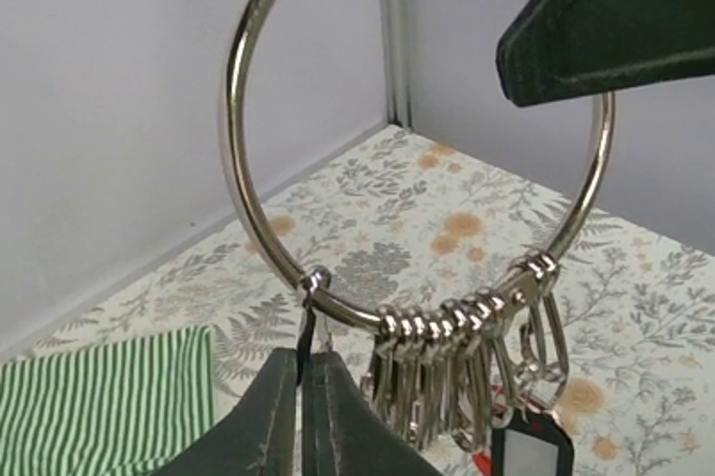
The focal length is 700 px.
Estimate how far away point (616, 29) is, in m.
0.132
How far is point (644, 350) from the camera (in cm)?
64.0
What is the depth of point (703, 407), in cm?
58.6
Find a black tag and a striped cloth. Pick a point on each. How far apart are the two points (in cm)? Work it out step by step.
Black tag: at (534, 453), depth ≈ 18.0 cm
Striped cloth: at (93, 418), depth ≈ 65.2 cm
Offset across the image ≈ 27.9 cm
Depth offset = 65.2 - 18.0 = 47.2 cm
Distance = sqrt(offset across the image^2 + depth offset^2) = sqrt(27.9^2 + 47.2^2) = 54.8 cm
